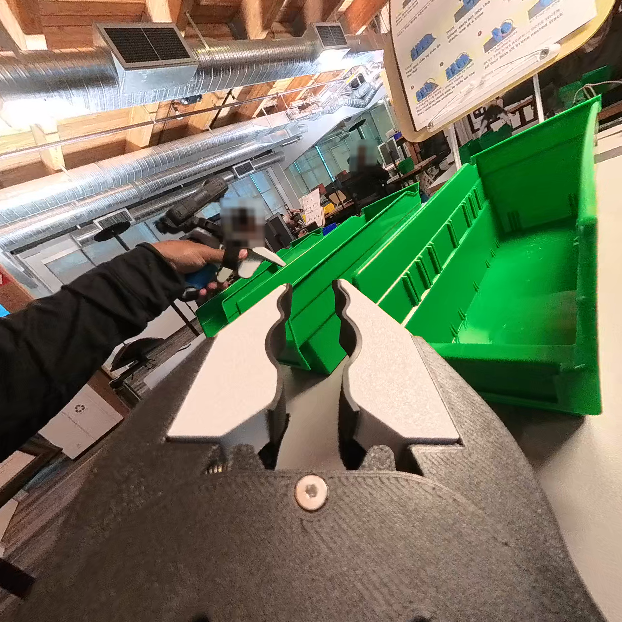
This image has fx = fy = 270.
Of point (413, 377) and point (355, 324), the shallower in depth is point (413, 377).
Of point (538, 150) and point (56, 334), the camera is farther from point (56, 334).
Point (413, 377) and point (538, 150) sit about 13.3 inches from each other.
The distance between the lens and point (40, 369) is 12.3 inches.
